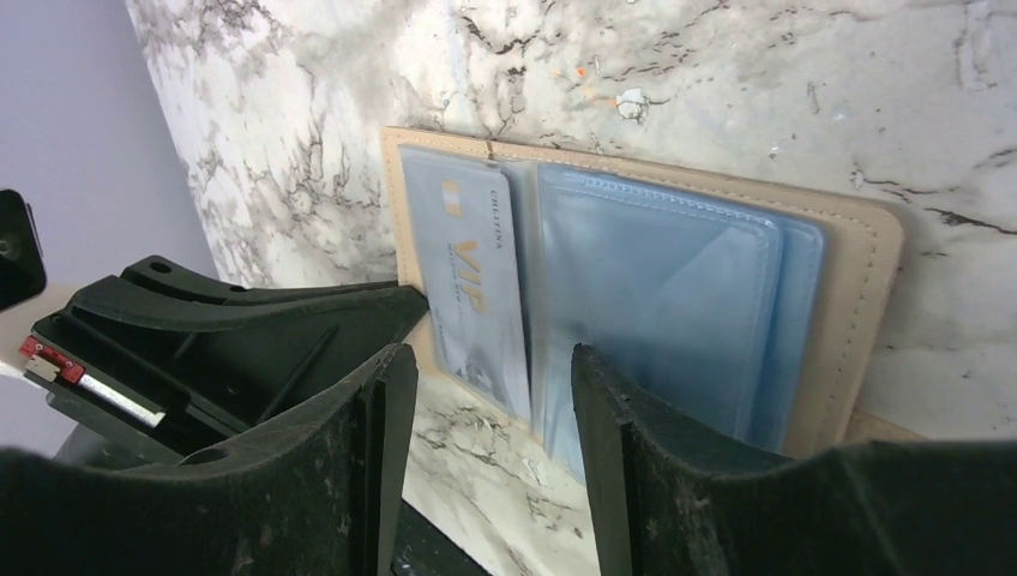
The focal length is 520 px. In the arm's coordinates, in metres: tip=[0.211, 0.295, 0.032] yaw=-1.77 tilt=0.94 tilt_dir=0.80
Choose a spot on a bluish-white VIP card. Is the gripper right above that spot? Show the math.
Bluish-white VIP card: at (457, 186)
Going straight down, the gripper lands at: (543, 334)
Error right in the picture ≈ -0.033 m
Error up in the picture ≈ 0.041 m
Picture right, in the arm's axes = (cos(yaw), sin(yaw)) = (cos(-1.77), sin(-1.77)) = (-0.198, -0.980)
Picture up, in the arm's axes = (-sin(yaw), cos(yaw)) = (0.980, -0.198)
Move = error right * picture right + error up * picture up = -0.033 * (-0.198, -0.980) + 0.041 * (0.980, -0.198) = (0.047, 0.024) m
New position = tip + move = (0.211, 0.295) + (0.047, 0.024) = (0.258, 0.319) m
Distance to move = sqrt(0.047^2 + 0.024^2) = 0.053 m
Lined up (within 0.02 m)? 0.053 >= 0.02, so no
